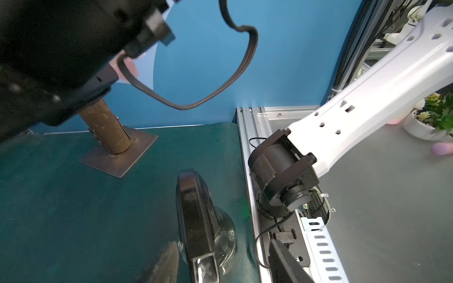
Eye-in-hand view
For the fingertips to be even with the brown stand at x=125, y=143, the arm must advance 29.0 cm.
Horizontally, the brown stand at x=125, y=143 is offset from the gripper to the left.
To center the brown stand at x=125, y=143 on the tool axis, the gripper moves 24.1 cm left and 7.3 cm down.
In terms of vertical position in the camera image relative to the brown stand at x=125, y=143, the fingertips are further down.
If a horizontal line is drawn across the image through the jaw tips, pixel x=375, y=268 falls below it.
